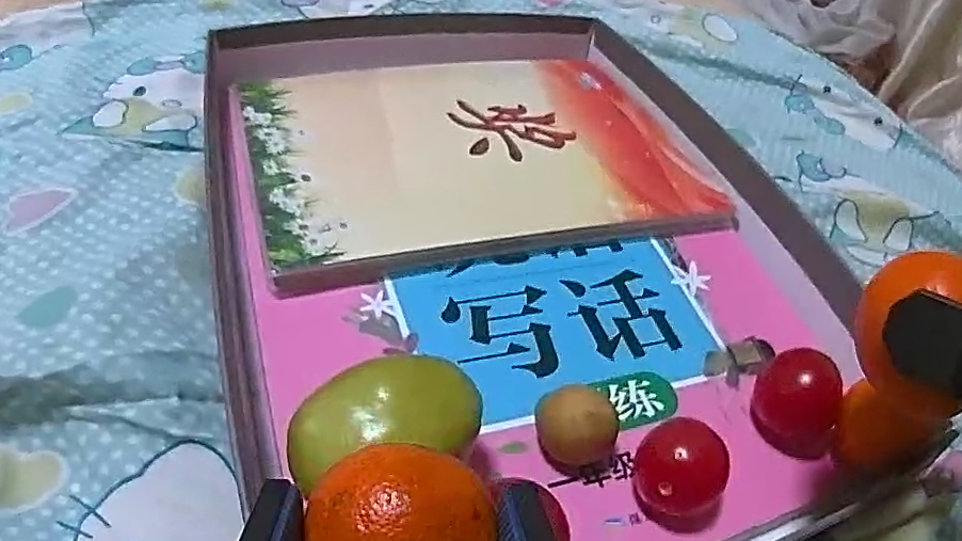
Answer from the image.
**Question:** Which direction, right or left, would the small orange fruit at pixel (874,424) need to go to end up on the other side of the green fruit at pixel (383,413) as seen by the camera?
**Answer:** Left

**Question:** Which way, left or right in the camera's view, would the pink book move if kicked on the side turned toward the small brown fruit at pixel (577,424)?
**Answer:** Left

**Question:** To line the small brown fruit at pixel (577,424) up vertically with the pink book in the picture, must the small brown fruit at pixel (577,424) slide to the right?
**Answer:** No

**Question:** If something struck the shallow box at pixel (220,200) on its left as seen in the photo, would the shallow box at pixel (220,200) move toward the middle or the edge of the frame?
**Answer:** The middle

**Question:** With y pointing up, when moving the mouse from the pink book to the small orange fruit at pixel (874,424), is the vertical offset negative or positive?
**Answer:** Negative

